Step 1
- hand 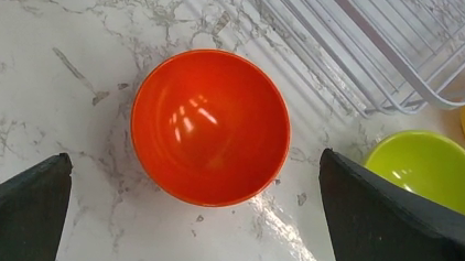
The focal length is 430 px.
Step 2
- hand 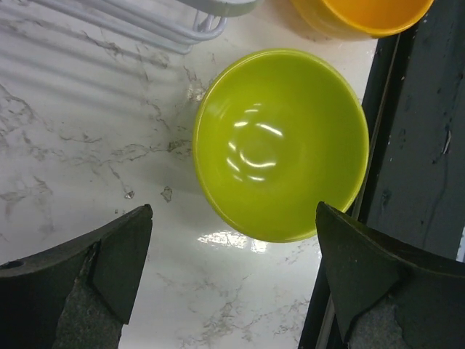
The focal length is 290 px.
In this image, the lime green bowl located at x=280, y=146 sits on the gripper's right.
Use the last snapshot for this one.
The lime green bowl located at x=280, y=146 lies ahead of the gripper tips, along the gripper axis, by 2.6 in.
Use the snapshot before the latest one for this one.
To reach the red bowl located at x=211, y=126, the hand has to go right.
